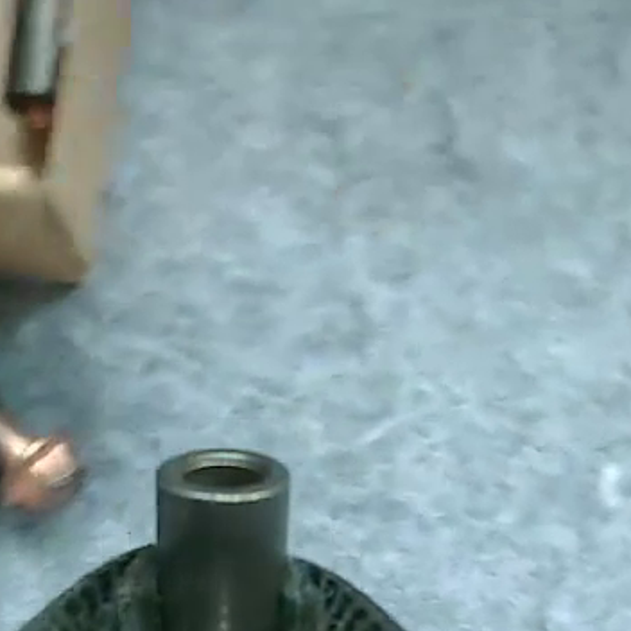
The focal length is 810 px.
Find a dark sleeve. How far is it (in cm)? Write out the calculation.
Position in the image: (219, 518)
Edges: (158, 586), (284, 586)
Size in the image = 284 - 158 = 126 px
Physical size ≈ 1.7 cm
Depth = focal length · physical size / size in the image = 810 · 1.7 / 126 = 10.9 cm
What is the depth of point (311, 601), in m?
0.11
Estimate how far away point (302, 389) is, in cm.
18.2
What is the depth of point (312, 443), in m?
0.18
